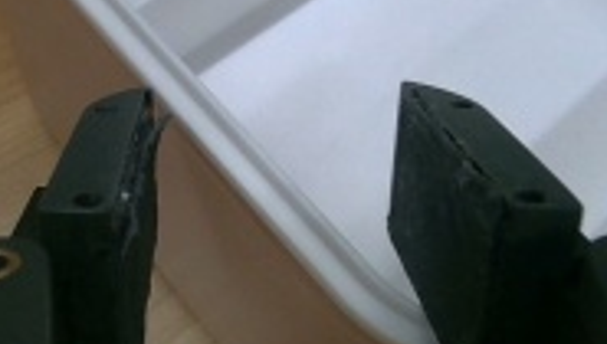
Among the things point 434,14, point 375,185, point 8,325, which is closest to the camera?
point 8,325

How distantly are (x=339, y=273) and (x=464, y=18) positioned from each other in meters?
0.077

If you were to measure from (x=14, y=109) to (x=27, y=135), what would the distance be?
11 mm

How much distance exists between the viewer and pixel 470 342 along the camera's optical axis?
76mm

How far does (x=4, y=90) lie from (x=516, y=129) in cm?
17.6

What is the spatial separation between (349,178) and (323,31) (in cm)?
3.2

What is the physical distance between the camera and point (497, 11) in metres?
0.146

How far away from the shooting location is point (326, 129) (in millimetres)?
123

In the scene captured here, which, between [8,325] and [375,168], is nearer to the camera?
[8,325]

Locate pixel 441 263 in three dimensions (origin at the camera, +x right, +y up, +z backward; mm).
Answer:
(15, -10, -82)

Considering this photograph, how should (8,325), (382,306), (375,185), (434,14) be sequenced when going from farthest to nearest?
(434,14), (375,185), (382,306), (8,325)

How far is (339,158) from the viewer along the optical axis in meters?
0.121

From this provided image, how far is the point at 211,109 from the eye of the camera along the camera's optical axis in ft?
0.288

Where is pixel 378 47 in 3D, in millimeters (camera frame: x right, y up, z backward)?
(14, 24, -136)

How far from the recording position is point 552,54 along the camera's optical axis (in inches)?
5.59

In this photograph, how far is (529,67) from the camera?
13.9 centimetres

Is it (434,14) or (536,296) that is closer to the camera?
(536,296)

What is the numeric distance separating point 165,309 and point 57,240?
0.514 ft

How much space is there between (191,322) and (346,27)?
4.61 inches

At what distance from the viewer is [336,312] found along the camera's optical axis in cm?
9.1

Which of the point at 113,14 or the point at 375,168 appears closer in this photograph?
the point at 113,14

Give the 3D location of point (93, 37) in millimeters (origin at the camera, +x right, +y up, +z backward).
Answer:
(-29, 19, -96)

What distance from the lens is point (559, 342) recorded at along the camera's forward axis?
0.075 m
